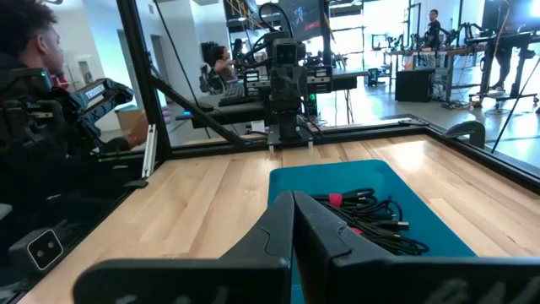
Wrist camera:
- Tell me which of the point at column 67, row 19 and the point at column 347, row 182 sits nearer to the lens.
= point at column 347, row 182
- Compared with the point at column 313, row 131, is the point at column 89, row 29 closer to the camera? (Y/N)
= N
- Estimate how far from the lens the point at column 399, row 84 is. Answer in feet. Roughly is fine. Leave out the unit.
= 16
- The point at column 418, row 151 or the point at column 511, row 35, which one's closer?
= point at column 418, row 151
